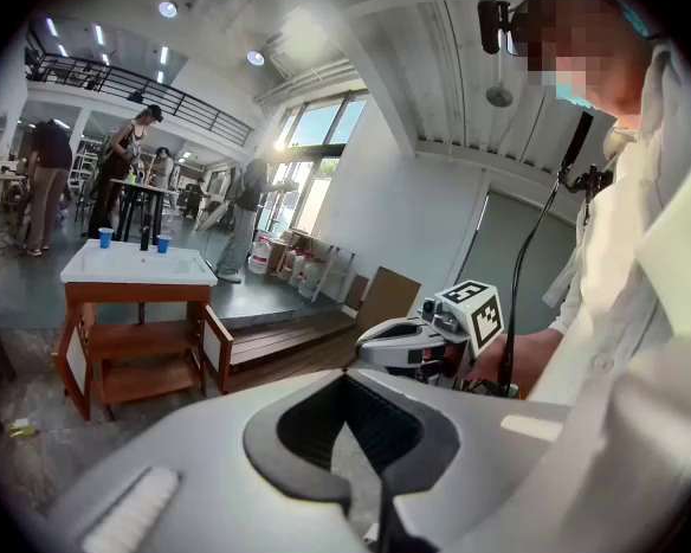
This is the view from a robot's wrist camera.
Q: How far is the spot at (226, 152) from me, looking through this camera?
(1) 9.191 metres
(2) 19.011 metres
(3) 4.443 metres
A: (3)
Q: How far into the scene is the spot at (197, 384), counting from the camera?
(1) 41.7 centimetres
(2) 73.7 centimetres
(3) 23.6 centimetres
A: (2)
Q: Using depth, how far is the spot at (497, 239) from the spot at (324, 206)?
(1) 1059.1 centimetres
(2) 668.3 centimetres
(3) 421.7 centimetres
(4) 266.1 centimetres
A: (4)
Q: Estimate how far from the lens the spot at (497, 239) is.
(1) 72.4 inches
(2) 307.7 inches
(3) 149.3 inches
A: (1)
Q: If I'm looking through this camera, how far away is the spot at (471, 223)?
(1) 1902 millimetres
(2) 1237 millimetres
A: (1)
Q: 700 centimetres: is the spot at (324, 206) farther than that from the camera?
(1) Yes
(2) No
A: (2)
